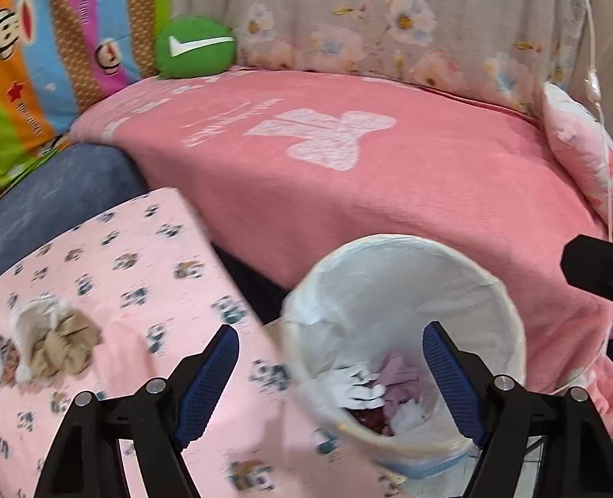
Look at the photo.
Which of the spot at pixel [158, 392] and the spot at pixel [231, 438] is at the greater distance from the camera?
The spot at pixel [231, 438] is further.

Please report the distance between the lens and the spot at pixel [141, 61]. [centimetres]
About 81.9 centimeters.

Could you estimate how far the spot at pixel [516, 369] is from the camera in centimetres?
It's 20.0 centimeters away.

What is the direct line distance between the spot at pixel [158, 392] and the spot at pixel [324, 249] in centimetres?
36.2 centimeters

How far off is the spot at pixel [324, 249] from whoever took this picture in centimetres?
Somewhere near 42.2 centimeters.

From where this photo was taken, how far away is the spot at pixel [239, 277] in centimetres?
The spot at pixel [239, 277] sits about 58.2 centimeters away.

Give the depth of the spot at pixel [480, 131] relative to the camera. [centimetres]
The depth is 52.8 centimeters.

